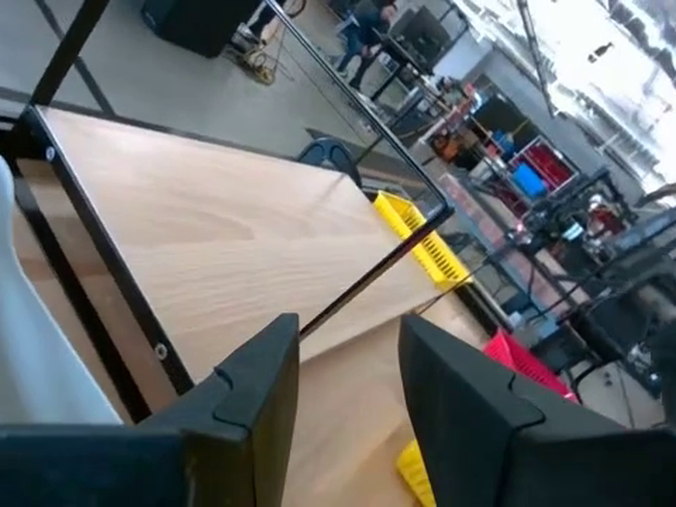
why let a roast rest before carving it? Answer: Resting lets the juices settle so less of them runs out when you cut it.
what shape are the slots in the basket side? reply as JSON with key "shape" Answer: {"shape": "elongated"}
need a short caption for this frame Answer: Gripper view of a wooden shelf in a workshop
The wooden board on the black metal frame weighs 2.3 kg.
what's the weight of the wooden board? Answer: 2.3 kg
I'd like to know which is nearer the camera: the point at (x=179, y=109) or the point at (x=297, y=82). Answer: the point at (x=179, y=109)
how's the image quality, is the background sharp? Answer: No, the background looks soft and a bit blurry.
Tell me how far into the scene the point at (x=479, y=35) sits, measured from the camera. Answer: 448 cm
Work out which of the shelf at (x=214, y=224) and the point at (x=178, y=83) is closer to the camera. Answer: the shelf at (x=214, y=224)
